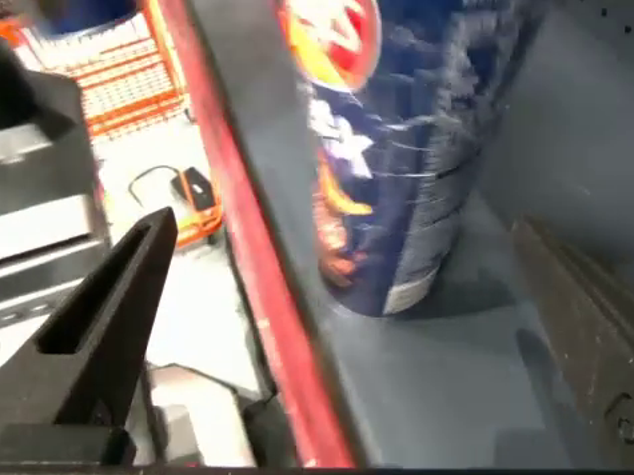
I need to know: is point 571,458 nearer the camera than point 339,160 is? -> No.
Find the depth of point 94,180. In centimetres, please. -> 44.1
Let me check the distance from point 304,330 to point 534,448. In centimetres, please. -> 11.9
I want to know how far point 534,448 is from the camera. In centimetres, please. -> 19.5
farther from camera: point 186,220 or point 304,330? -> point 186,220
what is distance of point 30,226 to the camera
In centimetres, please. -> 40.1
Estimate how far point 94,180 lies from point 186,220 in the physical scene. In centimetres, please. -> 88.6
